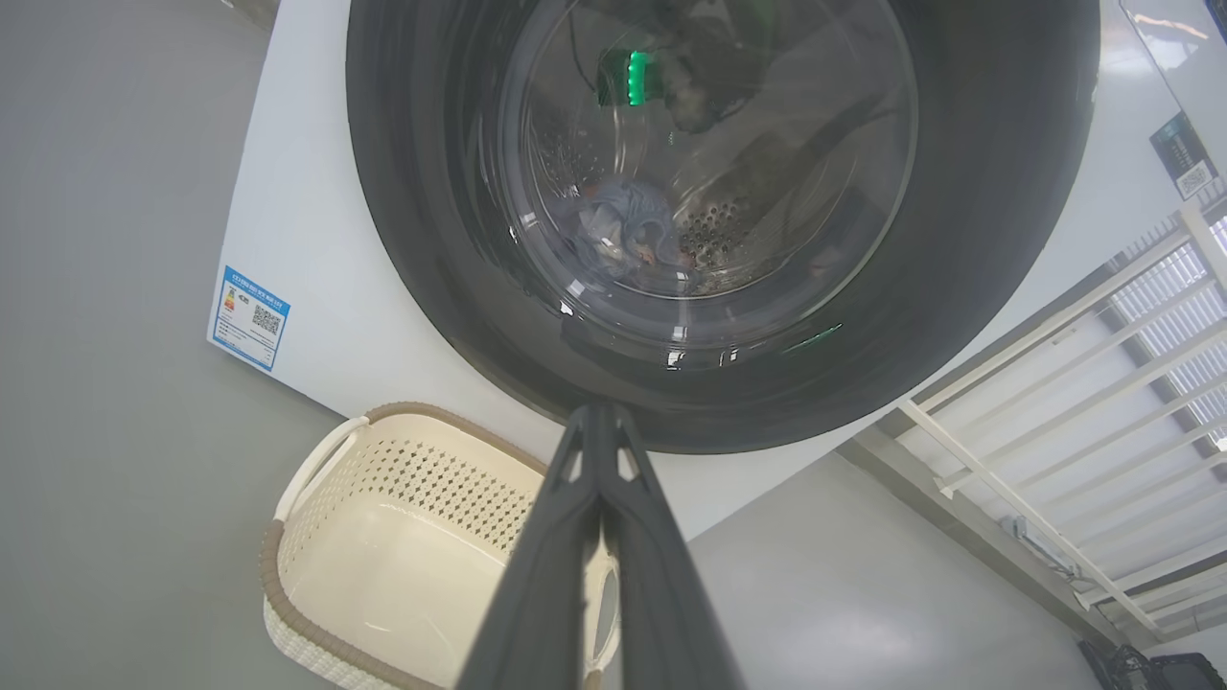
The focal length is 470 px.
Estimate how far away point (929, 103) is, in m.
0.289
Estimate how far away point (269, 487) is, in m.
0.454
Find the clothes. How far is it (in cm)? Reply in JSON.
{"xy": [624, 222], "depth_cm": 44.4}
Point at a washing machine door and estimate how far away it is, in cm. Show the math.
Location: (959, 287)
Edges: (376, 227), (1053, 227)
Span in the image = 1053 − 376 = 677 px
Physical span ≈ 48.0 cm
Depth = focal length × physical span / span in the image = 470 × 48.0 / 677 = 33.3 cm
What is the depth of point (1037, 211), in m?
0.294
